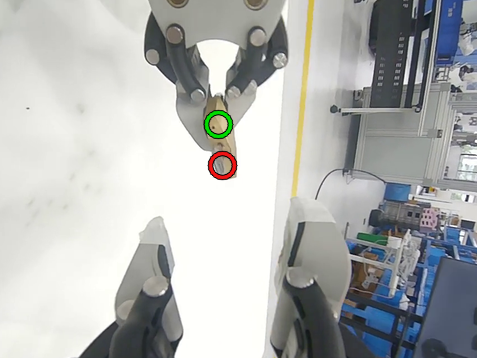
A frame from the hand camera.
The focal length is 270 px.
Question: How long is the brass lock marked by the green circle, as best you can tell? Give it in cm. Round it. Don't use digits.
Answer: six centimetres

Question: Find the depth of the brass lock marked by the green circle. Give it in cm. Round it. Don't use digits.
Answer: seventeen centimetres

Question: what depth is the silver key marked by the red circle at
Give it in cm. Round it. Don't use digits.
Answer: nineteen centimetres

